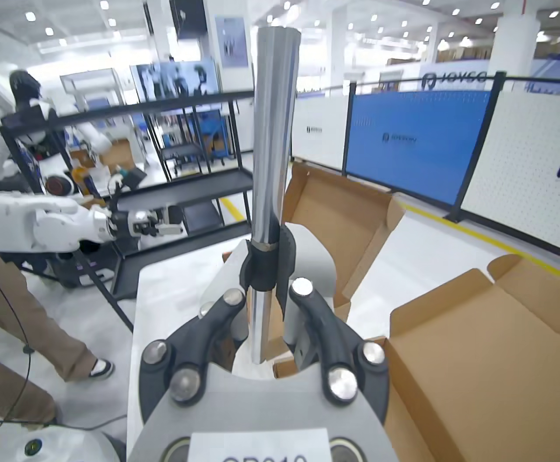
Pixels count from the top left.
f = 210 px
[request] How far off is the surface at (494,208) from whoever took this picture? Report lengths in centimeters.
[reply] Estimated at 162.3 centimeters.
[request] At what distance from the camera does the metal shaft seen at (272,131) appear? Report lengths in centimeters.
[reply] Maybe 8.8 centimeters.
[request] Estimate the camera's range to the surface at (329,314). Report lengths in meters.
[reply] That's 0.075 meters.
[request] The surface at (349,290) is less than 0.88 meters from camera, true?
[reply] Yes
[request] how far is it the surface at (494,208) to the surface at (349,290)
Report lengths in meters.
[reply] Estimated: 2.081 meters.
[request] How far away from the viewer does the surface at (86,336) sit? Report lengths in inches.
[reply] Approximately 45.3 inches.
